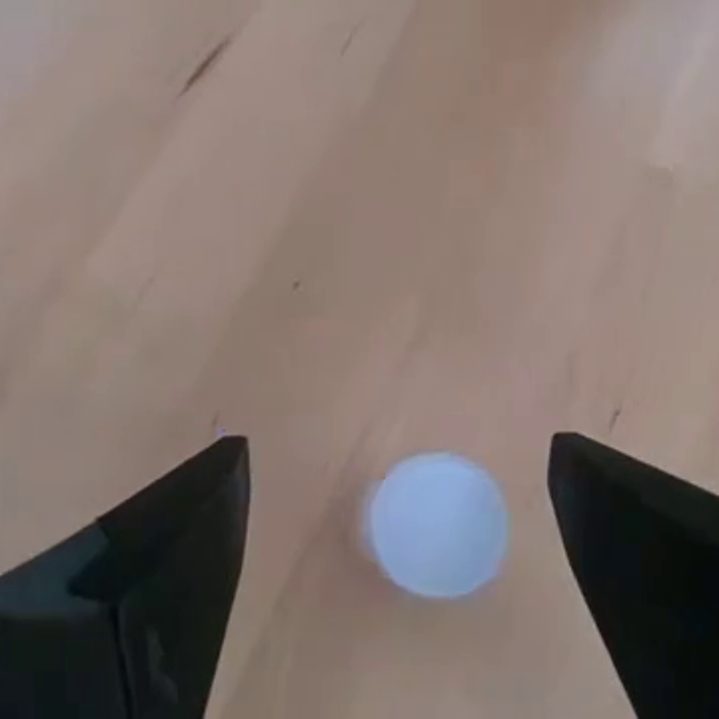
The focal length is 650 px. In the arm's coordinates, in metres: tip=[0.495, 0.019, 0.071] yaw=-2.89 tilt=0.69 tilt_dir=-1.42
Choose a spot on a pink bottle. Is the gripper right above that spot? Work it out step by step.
Pink bottle: pixel (436, 524)
Where the gripper would land: (401, 483)
Error right in the image ≈ 0.006 m
Error up in the image ≈ -0.008 m
Image right, in the arm's axes = (cos(yaw), sin(yaw)) = (cos(-2.89), sin(-2.89)) = (-0.969, -0.249)
Image up, in the arm's axes = (-sin(yaw), cos(yaw)) = (0.249, -0.969)
Move = error right · image right + error up · image up = 0.006 · (-0.969, -0.249) + (-0.008) · (0.249, -0.969) = (-0.008, 0.006) m
New position = tip + move = (0.495, 0.019) + (-0.008, 0.006) = (0.487, 0.025) m
Distance to move = √((-0.008)² + 0.006²) = 0.010 m
Lined up (within 0.02 m)? 0.010 < 0.02, so yes
